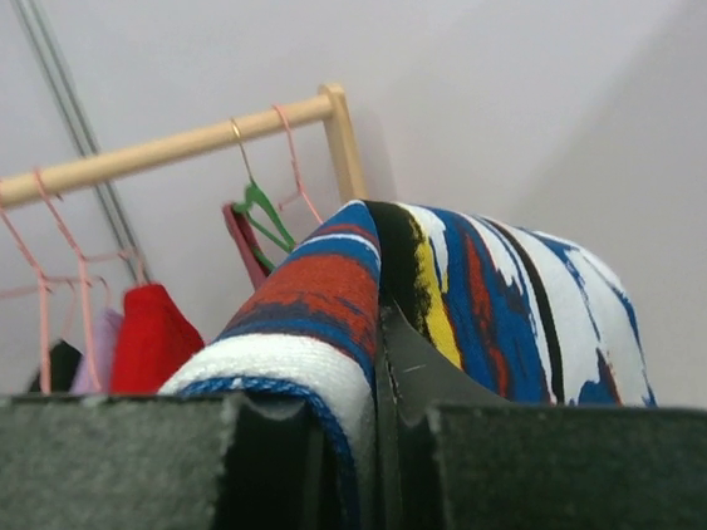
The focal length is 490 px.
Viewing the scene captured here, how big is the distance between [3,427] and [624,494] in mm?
43

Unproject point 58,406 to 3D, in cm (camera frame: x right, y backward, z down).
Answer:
(-2.3, -3.7, 1.1)

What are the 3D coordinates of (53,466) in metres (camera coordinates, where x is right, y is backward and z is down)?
(-0.021, -0.033, 0.014)

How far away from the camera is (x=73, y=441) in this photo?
0.035 meters

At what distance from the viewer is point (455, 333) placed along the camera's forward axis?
6.34 inches

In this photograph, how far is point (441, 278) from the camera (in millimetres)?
165

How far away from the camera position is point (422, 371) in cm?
9.6

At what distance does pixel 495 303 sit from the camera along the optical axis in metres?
0.176

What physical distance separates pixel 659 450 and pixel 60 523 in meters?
0.040

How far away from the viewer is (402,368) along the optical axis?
0.318 feet

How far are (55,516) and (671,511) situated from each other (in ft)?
0.130

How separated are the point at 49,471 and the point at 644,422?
4.2 centimetres

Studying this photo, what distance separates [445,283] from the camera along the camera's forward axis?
0.166 metres

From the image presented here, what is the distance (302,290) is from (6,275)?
844 millimetres

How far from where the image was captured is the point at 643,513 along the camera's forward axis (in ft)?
0.101

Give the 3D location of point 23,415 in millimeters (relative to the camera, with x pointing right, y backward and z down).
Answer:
(-24, -35, 11)

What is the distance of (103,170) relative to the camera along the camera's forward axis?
486 mm
